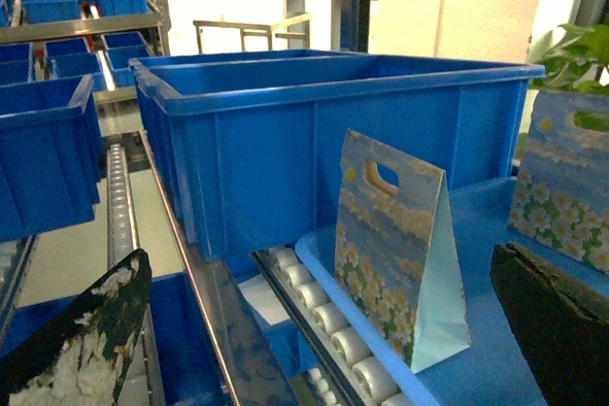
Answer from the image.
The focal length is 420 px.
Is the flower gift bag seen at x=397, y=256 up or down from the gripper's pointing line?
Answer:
down
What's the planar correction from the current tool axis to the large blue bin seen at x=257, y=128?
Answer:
left by 38 mm, down by 100 mm
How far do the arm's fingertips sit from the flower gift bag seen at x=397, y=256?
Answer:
223 mm
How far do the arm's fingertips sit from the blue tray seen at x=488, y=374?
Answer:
274 mm
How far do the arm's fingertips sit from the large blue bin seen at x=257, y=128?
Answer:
308 mm
